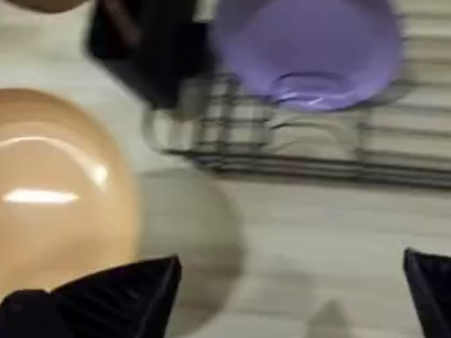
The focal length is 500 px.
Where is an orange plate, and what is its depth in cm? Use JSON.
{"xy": [23, 224], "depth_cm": 36.3}
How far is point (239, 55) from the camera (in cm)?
48.9
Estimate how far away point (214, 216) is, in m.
0.519
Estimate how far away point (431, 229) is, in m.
0.484
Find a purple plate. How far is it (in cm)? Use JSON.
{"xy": [308, 41], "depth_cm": 47.5}
